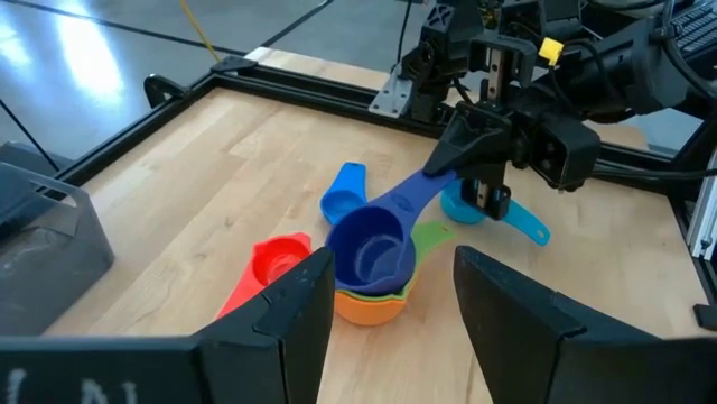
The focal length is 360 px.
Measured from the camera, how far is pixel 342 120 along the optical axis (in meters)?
0.591

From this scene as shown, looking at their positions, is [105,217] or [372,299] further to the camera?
[105,217]

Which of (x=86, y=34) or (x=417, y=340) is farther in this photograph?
(x=86, y=34)

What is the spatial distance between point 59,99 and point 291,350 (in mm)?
2927

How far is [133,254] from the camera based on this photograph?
0.387 metres

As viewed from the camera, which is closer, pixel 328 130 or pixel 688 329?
pixel 688 329

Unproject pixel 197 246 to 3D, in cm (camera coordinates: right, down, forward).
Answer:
(-18.0, 4.5, 39.9)

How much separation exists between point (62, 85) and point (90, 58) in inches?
16.39

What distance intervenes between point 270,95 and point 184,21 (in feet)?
10.690

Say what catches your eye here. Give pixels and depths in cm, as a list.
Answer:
- orange cup (364, 305): 30.5 cm
- dark blue measuring cup (370, 249): 32.3 cm

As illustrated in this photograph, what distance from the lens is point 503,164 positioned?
1.114 ft

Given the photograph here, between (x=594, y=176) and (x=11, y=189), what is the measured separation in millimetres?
710

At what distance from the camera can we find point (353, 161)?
1.700 feet

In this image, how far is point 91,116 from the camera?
2.119 meters

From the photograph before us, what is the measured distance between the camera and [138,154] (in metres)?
0.503

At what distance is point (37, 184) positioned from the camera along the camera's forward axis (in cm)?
35.5

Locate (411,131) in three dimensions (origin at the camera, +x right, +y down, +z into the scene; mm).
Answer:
(79, -116, 575)

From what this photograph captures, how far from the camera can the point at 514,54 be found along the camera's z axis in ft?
0.933
